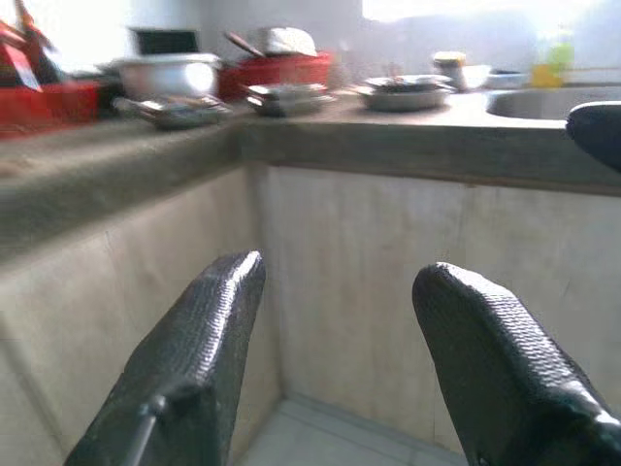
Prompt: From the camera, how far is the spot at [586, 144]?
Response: 21.3 cm.

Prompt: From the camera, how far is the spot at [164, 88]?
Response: 86.1 cm.

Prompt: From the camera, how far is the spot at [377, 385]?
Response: 92.3 cm.

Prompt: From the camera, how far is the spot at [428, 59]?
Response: 106.2 cm.

